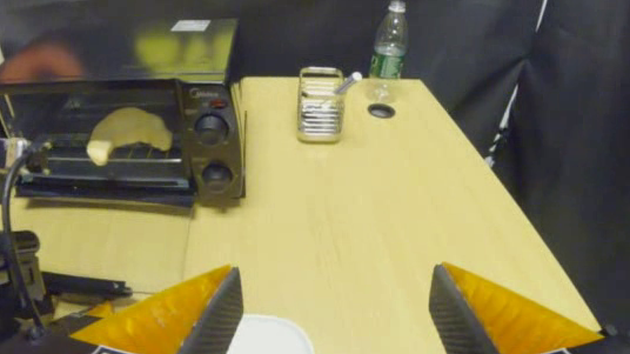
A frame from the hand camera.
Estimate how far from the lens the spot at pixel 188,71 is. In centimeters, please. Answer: 37.1cm
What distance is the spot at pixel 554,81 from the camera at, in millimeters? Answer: 875mm
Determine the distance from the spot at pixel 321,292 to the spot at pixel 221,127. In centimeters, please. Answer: 22.8cm
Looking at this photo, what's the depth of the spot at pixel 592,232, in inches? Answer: 30.9in
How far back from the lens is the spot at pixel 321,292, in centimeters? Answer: 38.6cm
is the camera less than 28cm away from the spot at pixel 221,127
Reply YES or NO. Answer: NO
